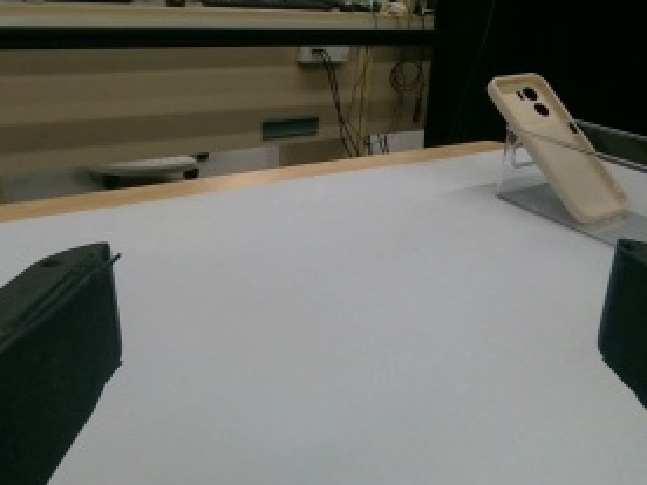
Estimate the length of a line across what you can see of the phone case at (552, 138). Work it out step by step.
Actual size: about 17.1 cm
Edges: (509, 75), (607, 218)
Size in the image = sqrt((607 - 509)^2 + (218 - 75)^2) = 173 px
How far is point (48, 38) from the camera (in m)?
1.00
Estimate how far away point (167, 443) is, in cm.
21.7
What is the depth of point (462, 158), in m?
0.64
